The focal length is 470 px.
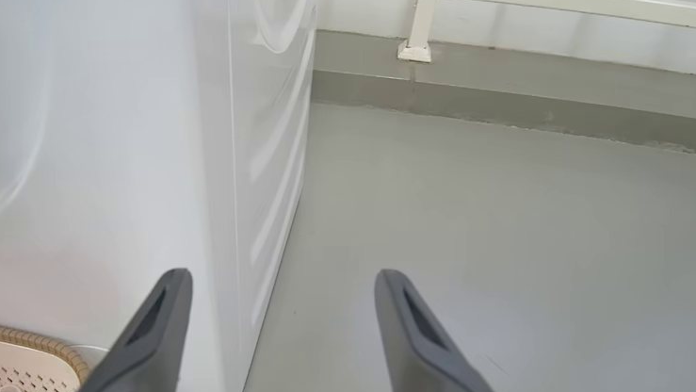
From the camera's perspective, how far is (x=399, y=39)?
3.500ft

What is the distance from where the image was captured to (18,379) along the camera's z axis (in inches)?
13.61

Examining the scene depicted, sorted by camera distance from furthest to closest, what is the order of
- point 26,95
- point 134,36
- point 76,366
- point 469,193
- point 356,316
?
1. point 469,193
2. point 356,316
3. point 76,366
4. point 26,95
5. point 134,36

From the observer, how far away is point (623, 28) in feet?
3.54

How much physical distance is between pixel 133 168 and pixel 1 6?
9.9 cm

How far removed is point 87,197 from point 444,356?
231 millimetres

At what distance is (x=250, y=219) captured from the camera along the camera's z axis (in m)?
0.34

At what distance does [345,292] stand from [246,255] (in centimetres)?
26.6

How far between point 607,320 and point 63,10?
662mm

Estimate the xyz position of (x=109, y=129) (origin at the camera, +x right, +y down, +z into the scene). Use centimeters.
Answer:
(-11.7, -3.3, 21.2)

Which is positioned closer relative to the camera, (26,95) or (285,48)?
(26,95)

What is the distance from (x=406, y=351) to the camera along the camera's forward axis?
0.08m

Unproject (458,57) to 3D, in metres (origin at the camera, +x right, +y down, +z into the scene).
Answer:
(0.233, -0.303, 1.069)

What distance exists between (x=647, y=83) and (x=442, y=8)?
1.461 ft

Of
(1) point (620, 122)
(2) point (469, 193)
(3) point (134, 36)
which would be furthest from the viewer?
(1) point (620, 122)

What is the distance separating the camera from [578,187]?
0.85 m

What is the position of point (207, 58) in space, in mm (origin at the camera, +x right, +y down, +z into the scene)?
(-63, -62, 200)

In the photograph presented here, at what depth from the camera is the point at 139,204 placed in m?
0.24

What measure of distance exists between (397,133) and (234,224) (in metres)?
0.66

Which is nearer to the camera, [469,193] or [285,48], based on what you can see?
[285,48]

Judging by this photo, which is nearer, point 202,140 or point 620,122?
point 202,140

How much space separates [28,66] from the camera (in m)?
0.21

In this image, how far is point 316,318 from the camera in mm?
562
